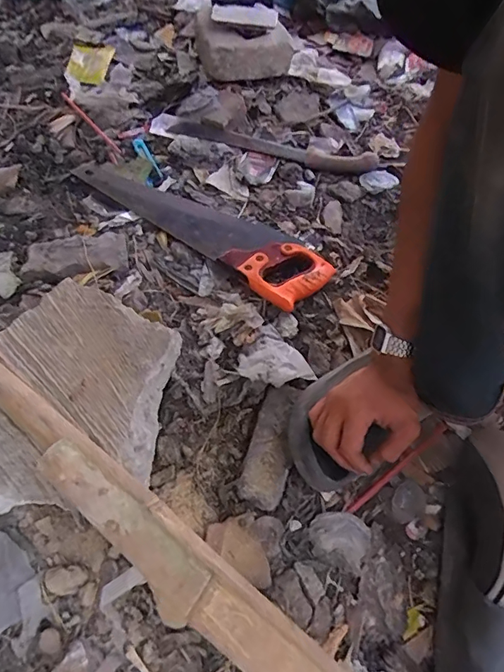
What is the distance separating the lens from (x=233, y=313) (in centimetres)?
67.4

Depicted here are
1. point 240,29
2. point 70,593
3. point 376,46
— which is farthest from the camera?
point 376,46

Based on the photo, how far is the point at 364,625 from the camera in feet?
1.718

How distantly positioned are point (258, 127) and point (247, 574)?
2.622 ft

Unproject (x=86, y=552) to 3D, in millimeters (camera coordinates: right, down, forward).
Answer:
(-202, 264, 565)

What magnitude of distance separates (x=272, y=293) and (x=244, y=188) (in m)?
0.253

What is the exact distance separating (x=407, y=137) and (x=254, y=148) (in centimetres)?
30.9

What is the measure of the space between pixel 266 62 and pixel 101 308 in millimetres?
689

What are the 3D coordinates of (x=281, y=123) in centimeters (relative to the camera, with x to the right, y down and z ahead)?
(5.8, -42.1, 90.6)

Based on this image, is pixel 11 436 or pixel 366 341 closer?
pixel 11 436

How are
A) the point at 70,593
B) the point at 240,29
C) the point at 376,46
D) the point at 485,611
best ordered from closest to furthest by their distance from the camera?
the point at 485,611
the point at 70,593
the point at 240,29
the point at 376,46

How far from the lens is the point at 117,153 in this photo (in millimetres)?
874

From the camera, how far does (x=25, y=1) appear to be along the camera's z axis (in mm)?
1099

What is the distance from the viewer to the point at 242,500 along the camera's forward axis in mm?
571

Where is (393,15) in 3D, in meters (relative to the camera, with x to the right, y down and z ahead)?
(0.101, -0.229, 0.327)

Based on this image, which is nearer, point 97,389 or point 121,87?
point 97,389

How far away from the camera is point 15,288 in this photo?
0.704 m

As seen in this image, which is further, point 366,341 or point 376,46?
point 376,46

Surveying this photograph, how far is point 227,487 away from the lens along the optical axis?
575 millimetres

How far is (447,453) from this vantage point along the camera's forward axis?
0.587 m

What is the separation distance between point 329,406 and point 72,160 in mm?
675

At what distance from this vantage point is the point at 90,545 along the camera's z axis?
1.858ft

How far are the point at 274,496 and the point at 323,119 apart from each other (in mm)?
732
